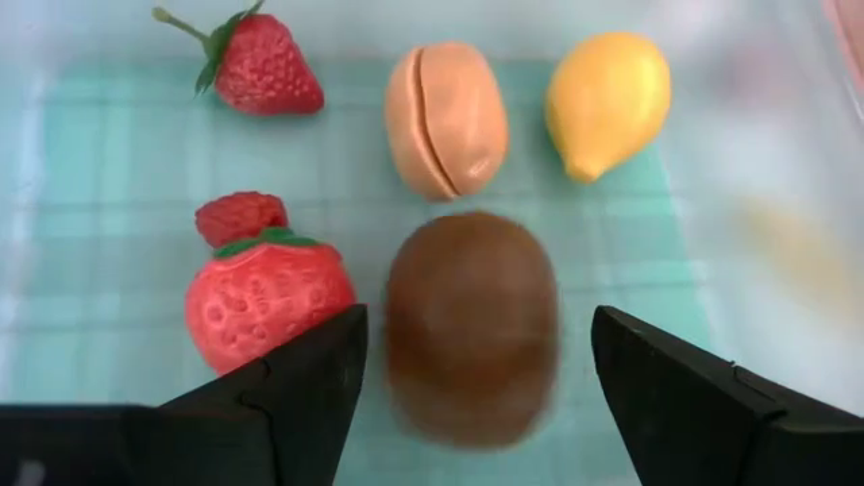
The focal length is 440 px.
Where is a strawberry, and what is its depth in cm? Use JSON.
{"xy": [259, 73], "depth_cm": 13.8}
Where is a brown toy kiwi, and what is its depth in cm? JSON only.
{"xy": [473, 292], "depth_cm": 10.9}
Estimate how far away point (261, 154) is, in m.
0.16
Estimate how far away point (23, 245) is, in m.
0.13
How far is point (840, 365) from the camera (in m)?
0.18
